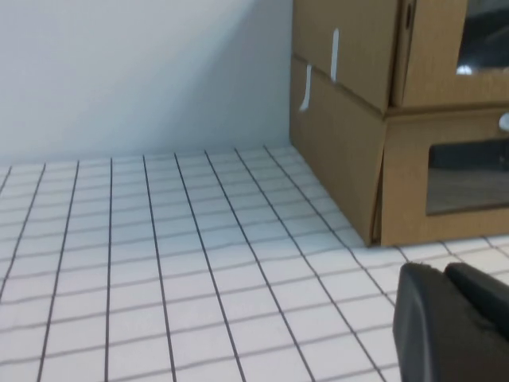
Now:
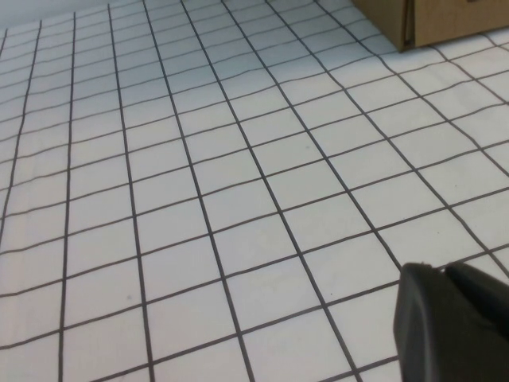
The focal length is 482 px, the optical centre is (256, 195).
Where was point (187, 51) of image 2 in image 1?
[178, 215]
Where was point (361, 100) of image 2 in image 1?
[331, 289]
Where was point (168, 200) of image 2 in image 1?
[141, 370]
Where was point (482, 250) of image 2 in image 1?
out of view
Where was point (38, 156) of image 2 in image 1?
[20, 304]
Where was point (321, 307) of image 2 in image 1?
out of view
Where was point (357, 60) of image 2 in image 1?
[330, 249]
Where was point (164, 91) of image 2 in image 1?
[152, 252]
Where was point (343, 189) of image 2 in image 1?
[310, 380]
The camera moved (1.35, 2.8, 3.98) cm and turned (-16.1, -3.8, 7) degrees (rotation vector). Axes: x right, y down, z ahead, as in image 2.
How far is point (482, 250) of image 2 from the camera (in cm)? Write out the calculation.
In image 1: out of view, so can't triangulate
Depth by eye ≈ 26.6 cm
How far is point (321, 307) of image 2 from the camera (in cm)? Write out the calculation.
In image 1: out of view, so can't triangulate
Depth by eye ≈ 25.8 cm
